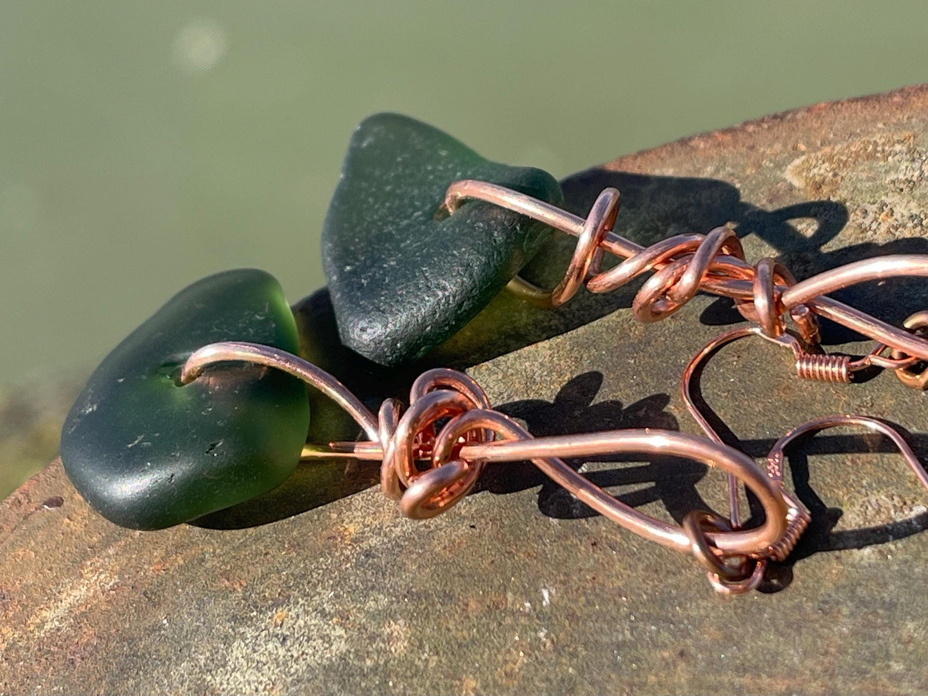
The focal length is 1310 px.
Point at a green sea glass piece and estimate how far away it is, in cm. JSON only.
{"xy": [195, 420], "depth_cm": 7.8}
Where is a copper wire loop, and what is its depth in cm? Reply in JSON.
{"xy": [518, 445], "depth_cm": 7.0}
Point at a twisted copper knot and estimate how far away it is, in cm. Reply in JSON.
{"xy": [431, 443], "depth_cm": 7.6}
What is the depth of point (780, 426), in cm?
7.6
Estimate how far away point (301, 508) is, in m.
0.081
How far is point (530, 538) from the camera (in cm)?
7.6
